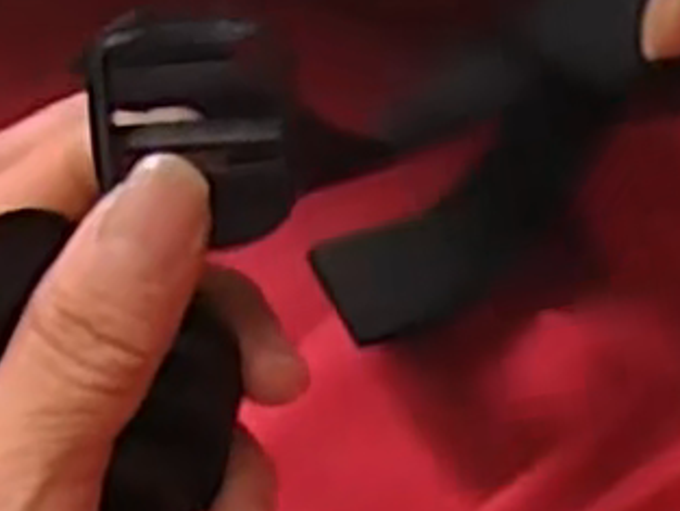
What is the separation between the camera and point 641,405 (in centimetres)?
33.9

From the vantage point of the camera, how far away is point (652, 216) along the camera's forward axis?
0.352 metres

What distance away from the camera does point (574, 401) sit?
1.130ft

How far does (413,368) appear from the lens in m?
0.352

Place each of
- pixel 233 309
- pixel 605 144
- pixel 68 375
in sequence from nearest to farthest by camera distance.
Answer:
1. pixel 68 375
2. pixel 233 309
3. pixel 605 144

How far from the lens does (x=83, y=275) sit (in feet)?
0.763

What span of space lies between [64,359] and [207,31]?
0.054m

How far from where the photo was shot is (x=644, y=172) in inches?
13.91

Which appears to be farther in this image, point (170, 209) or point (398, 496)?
point (398, 496)

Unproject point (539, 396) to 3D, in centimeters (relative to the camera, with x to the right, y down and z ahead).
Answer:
(4.4, 3.1, 34.6)

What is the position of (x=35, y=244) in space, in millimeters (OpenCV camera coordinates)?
(-48, -2, 238)

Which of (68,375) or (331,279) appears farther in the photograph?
(331,279)

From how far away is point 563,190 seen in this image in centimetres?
35.7

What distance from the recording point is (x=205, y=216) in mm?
234

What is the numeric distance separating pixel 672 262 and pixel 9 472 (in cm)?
17.7

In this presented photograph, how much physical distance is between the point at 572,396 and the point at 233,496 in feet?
0.355

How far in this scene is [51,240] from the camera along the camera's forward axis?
0.239 m

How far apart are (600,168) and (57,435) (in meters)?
0.170

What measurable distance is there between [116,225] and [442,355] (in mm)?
135

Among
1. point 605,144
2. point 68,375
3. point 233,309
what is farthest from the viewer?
point 605,144

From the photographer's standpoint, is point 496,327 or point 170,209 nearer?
point 170,209

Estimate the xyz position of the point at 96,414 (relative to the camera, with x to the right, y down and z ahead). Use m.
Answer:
(-0.037, 0.024, 0.231)

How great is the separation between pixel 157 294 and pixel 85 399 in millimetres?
19
